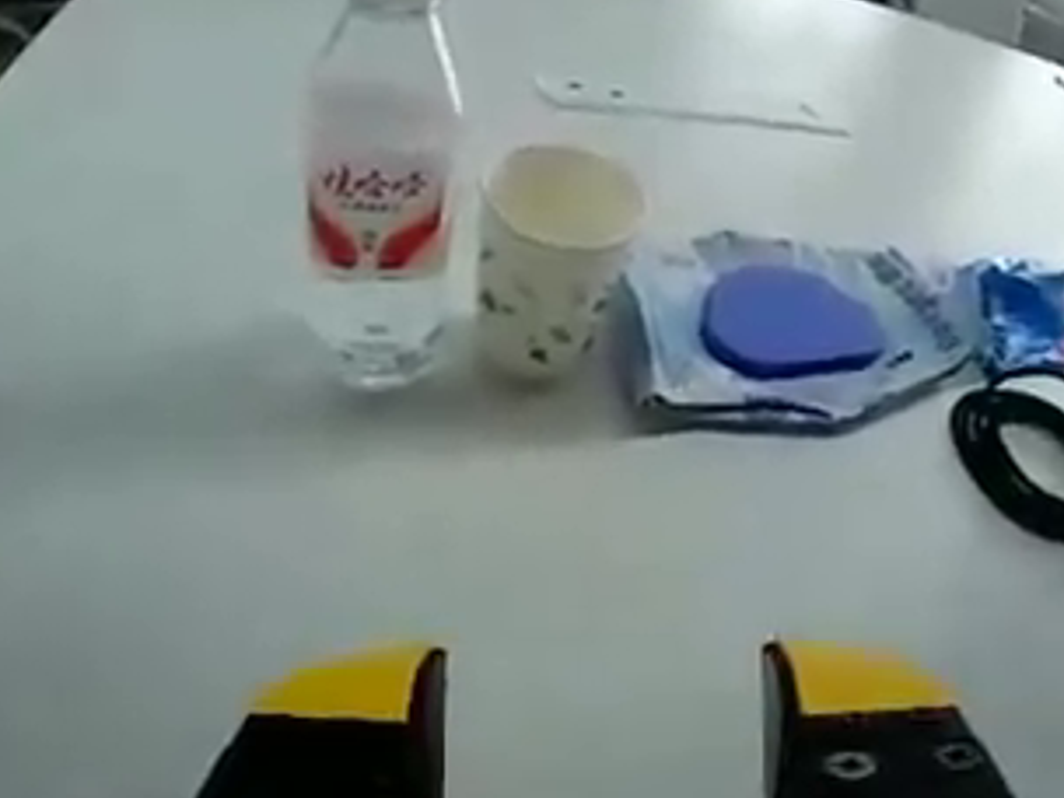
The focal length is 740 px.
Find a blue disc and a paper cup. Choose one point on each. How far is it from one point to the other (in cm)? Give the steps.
Blue disc: pixel (775, 323), depth ~ 36.1 cm
Paper cup: pixel (565, 208), depth ~ 31.8 cm
Difference in the image plane ~ 11.3 cm
Depth difference = 36.1 - 31.8 = 4.3 cm
Distance = sqrt(difference in the image plane**2 + depth difference**2) = sqrt(11.3**2 + 4.3**2) = 12.1 cm
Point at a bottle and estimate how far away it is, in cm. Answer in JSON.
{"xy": [386, 96], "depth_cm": 21.2}
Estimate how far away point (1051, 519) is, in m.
0.307
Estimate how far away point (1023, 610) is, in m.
0.268
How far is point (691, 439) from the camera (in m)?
0.307
